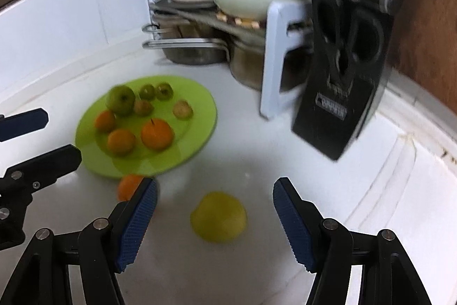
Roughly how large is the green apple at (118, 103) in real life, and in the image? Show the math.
Physical span ≈ 4.9 cm
Edge pixels: (116, 115), (124, 84)
Span in the image = √((124 − 116)² + (115 − 84)²) = 32 px
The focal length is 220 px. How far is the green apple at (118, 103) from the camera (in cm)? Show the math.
Depth = focal length × physical span / span in the image = 220 × 4.9 / 32 = 33.7 cm
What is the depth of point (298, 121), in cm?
28.0
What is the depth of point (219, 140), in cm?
29.4
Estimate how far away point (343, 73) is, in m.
0.198
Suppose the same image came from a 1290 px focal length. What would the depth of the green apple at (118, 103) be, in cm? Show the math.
Depth = focal length × physical span / span in the image = 1290 × 4.9 / 32 = 197.5 cm
